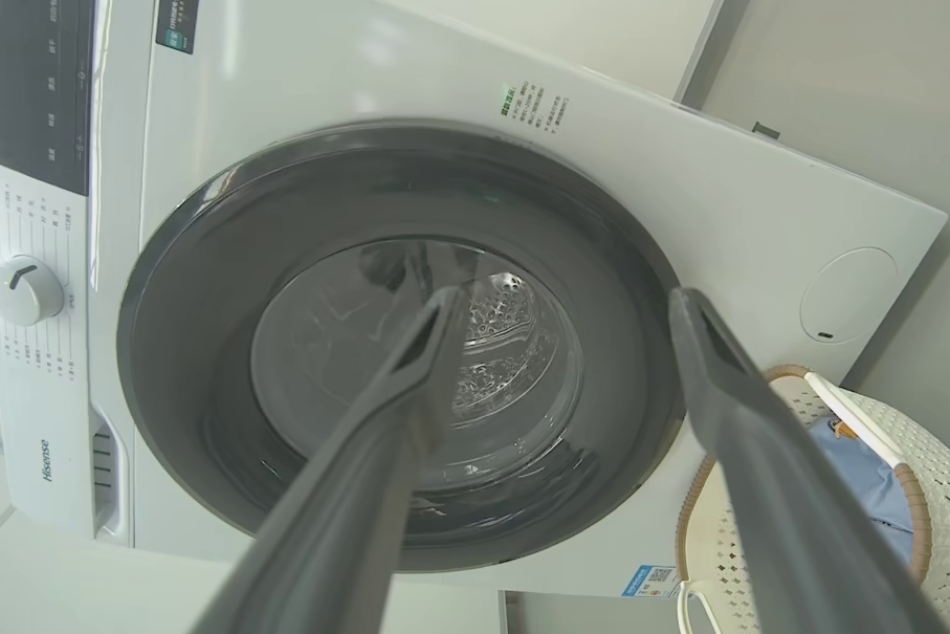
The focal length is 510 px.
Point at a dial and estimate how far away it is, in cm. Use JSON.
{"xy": [21, 290], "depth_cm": 37.2}
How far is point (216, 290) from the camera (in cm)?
37.6
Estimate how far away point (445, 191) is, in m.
0.355
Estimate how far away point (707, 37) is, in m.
1.046
